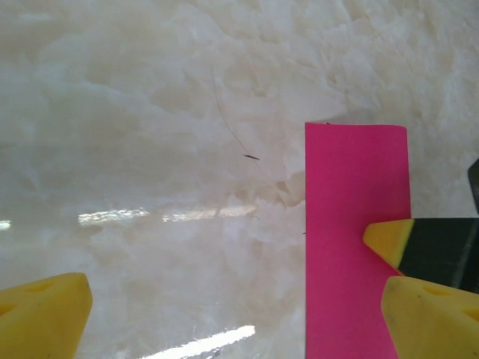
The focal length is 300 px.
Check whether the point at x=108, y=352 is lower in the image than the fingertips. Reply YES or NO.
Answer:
YES.
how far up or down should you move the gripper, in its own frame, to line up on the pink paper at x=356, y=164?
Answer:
Shift 31 millimeters down.
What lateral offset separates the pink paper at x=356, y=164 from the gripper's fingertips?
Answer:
Probably 109 millimeters to the right.
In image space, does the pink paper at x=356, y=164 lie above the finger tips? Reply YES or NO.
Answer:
YES.
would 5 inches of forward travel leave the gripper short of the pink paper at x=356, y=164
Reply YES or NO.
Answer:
YES
